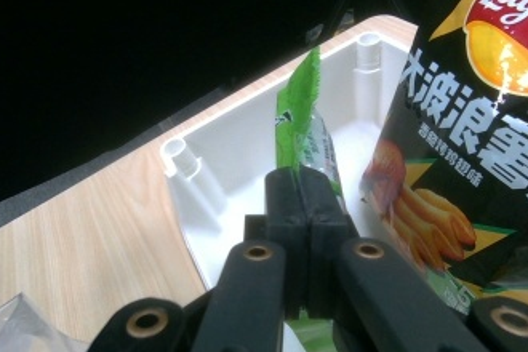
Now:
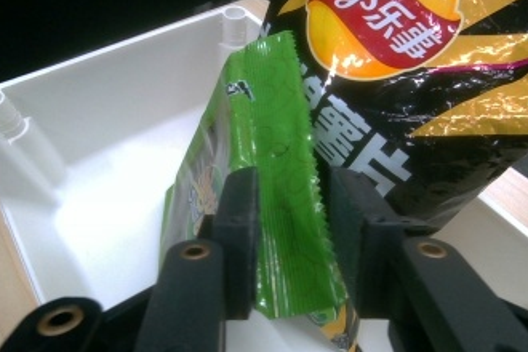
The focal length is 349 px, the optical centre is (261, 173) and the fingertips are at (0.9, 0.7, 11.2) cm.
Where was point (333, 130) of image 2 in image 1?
[512, 151]
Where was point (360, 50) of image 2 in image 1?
out of view
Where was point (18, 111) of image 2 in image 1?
[193, 153]
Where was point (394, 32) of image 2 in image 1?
out of view
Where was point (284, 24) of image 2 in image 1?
[437, 49]
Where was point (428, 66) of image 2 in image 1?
out of view
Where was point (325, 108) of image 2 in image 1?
[500, 129]
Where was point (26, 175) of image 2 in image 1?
[201, 206]
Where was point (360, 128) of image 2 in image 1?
out of view
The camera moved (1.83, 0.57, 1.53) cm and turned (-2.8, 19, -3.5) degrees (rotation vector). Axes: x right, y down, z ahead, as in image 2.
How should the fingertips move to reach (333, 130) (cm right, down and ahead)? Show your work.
Match in image 1: (512, 151)
Lens distortion: small
Without the rotation = (512, 151) rotated by (2.8, -19, 3.5) degrees = (368, 148)
Shift in x = 368 - 333 = 35 px
Pixels from centre = 368 - 261 = 107 px
Depth = (focal length * move right - pixels from centre * move ahead) / shift = (349 * 1.83 - 107 * 1.53) / 35 = (638.67 - 163.71) / 35 = 474.96 / 35 = 13.6 cm
Right of the camera = (x - centre x) * depth / focal length = (333 - 261) * 13.6 / 349 = 2.8 cm
Down from the camera = (y - centre y) * depth / focal length = (130 - 173) * 13.6 / 349 = -1.7 cm
Offset = (right, down, depth) - fingertips = (2.8, -1.7, 13.6) - (0.9, 0.7, 11.2) = (1.9, -2.4, 2.4) cm
Would closing now pinch that exact spot? no
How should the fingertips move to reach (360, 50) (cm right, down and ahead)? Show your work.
Match in image 1: out of view, so can't triangulate
Depth: about 12.9 cm
Right of the camera = (x - centre x) * depth / focal length = (360 - 261) * 12.9 / 349 = 3.7 cm
Down from the camera = (y - centre y) * depth / focal length = (50 - 173) * 12.9 / 349 = -4.5 cm
Offset = (right, down, depth) - fingertips = (3.7, -4.5, 12.9) - (0.9, 0.7, 11.2) = (2.8, -5.2, 1.7) cm
Would closing now pinch that exact spot? no
